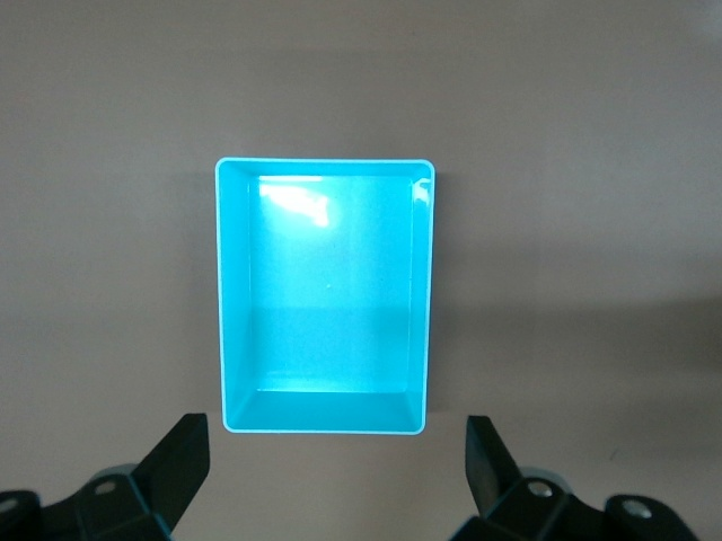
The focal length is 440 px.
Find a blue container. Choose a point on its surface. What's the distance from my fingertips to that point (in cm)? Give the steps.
Where the fingertips would meet: at (337, 440), depth: about 16.4 cm
Blue container: at (324, 239), depth: about 59.0 cm
Ahead = object depth - fingertip depth = 59.0 - 16.4 = 42.6 cm
Right of the fingertips: about -4.4 cm
Down from the fingertips: about -11.0 cm
Straight-line distance = sqrt(ahead^2 + right^2 + down^2) = sqrt(42.6^2 + (-4.4)^2 + (-11.0)^2) = 44.2 cm
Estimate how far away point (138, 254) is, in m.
0.593
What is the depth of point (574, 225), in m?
0.592
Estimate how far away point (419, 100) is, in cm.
56.8
